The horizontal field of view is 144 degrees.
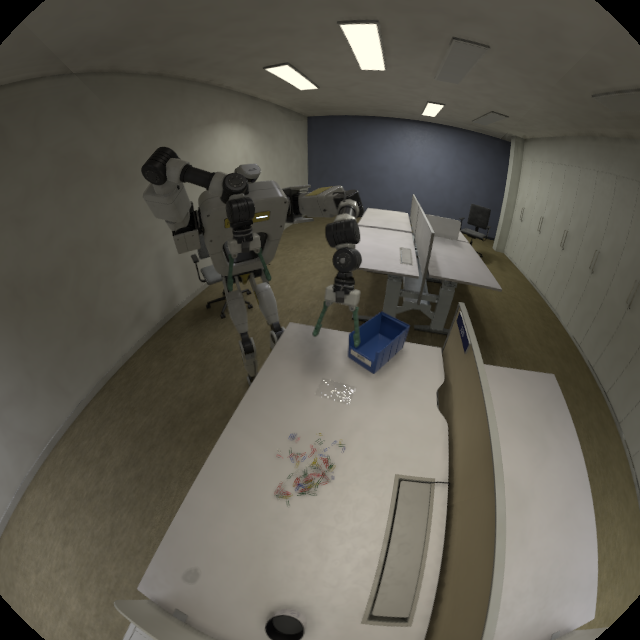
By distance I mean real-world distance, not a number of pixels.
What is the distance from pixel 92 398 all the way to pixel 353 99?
554.3 cm

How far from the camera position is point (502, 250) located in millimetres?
4591

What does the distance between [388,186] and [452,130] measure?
2241 mm

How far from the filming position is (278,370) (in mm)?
1003

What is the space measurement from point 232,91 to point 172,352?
3.525 meters

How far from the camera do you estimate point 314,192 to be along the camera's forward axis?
1046mm

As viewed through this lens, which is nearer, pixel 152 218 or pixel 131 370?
pixel 131 370

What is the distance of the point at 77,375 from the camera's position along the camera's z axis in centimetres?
142.6

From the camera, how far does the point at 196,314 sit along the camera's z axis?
2627 millimetres

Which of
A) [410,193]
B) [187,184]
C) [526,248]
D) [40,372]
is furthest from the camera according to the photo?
[410,193]

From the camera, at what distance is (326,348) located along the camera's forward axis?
1.110m

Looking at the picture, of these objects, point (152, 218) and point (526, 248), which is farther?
point (526, 248)

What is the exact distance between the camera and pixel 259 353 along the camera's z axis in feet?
7.029

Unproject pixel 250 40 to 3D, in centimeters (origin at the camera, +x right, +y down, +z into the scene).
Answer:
(-57.2, -230.0, 111.2)

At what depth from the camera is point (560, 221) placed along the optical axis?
95.78 inches

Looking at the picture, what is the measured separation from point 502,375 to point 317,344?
3.055 feet

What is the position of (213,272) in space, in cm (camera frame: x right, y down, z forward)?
(-109.3, -48.8, 242.5)

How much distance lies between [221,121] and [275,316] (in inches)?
116.62

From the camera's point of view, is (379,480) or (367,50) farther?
(367,50)

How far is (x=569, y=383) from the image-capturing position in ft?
5.384

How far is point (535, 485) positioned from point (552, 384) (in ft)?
2.060

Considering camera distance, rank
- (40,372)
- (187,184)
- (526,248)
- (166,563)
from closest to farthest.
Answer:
(166,563)
(40,372)
(187,184)
(526,248)

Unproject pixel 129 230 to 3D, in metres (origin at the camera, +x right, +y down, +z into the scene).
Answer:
(-1.762, -0.828, 1.790)
